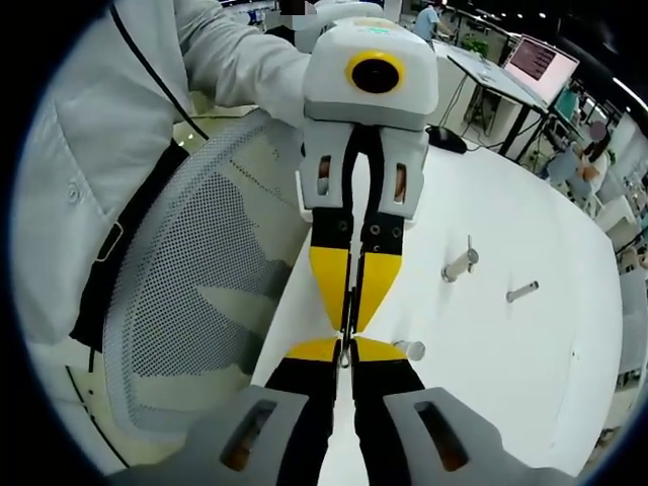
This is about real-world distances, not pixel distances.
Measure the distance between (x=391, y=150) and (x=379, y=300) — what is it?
0.285 ft

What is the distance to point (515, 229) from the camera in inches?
12.07

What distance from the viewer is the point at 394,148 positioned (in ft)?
0.38

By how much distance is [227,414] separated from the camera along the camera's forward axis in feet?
0.14

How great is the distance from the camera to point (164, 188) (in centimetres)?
15.4

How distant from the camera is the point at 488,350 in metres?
0.22

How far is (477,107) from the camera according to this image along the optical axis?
1.57 m

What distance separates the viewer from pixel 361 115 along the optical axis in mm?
111

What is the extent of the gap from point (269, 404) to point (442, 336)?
0.814 feet

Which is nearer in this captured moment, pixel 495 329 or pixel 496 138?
pixel 495 329

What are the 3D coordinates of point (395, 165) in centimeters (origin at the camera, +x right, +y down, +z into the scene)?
(3.4, -4.7, 11.6)

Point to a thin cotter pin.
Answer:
(347,355)

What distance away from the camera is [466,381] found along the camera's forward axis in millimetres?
201

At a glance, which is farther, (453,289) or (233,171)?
(453,289)

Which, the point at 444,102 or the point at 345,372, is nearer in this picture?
the point at 345,372

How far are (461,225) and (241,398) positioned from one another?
35.6 centimetres

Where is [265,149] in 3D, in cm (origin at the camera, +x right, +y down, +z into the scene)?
(-9.1, -12.3, 24.5)

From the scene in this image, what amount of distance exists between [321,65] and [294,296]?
0.24m
